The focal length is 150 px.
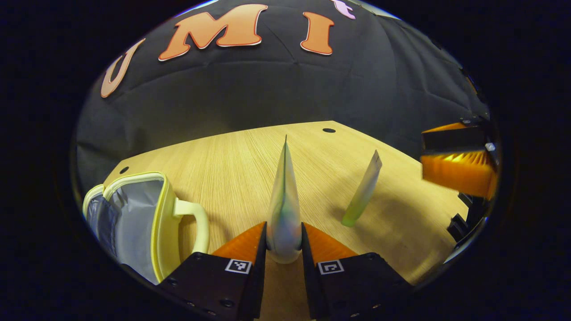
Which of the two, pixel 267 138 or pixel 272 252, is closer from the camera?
pixel 272 252

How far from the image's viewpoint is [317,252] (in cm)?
8.3

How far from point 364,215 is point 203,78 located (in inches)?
24.26

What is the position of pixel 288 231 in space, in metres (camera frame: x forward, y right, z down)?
(0.106, 0.002, 0.064)

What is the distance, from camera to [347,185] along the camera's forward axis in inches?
10.25

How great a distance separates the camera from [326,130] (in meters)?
0.551

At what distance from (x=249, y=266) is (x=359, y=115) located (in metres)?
0.811

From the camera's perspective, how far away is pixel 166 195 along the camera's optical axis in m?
0.149

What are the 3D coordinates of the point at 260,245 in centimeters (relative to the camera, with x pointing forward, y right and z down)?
(9.5, -1.9, 7.4)

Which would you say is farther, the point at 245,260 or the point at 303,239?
the point at 303,239

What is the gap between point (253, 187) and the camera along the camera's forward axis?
10.40 inches

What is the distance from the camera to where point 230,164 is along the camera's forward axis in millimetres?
340

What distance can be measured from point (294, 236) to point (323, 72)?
25.56 inches

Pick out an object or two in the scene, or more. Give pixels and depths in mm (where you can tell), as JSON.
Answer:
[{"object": "tube", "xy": [284, 209]}, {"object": "worktop", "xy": [250, 155], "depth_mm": 372}]

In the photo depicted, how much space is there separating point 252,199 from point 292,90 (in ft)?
1.592

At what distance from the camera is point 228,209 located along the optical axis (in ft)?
0.707

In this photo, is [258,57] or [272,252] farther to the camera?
[258,57]

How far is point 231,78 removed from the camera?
39.2 centimetres
